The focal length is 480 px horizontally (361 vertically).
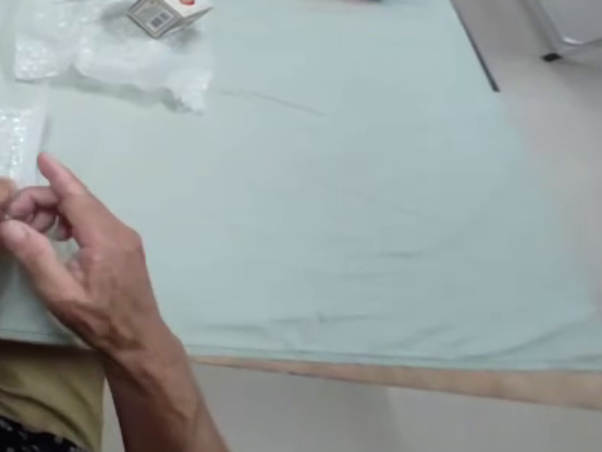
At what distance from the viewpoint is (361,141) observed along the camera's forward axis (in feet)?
1.856

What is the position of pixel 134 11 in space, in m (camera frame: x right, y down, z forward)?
(-0.103, -0.255, 0.460)

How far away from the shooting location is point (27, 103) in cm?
37.1

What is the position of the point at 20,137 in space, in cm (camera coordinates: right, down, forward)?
(-16.7, -7.2, 35.1)

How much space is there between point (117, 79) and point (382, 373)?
34.0 centimetres

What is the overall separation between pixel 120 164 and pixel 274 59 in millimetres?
232

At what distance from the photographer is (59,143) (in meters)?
0.383

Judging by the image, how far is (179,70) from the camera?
46.8 cm

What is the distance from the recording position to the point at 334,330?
49.6cm

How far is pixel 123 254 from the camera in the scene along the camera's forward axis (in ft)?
0.946

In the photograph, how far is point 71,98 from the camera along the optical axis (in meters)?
0.408

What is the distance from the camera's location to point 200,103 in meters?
0.475

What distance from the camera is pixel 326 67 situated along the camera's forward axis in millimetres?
586

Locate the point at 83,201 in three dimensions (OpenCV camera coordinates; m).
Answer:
(-0.095, -0.007, 0.284)
